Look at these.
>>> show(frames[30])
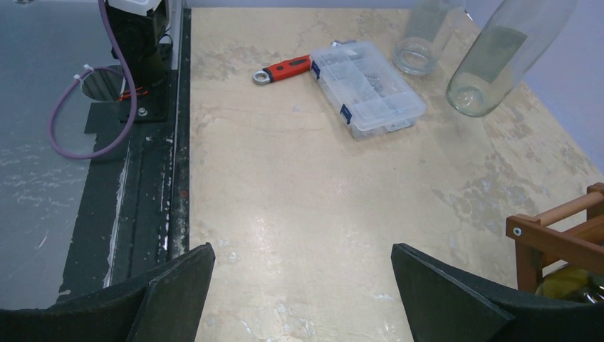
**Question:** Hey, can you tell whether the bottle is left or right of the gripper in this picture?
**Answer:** right

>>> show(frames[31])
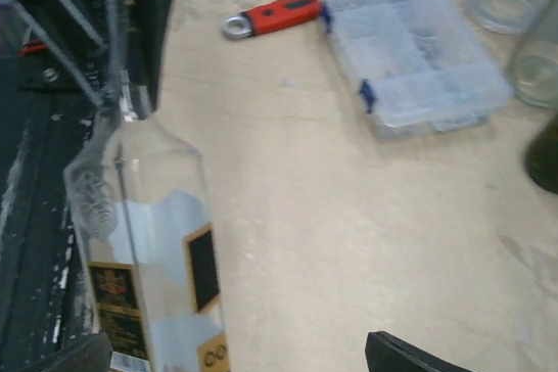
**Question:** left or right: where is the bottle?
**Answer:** left

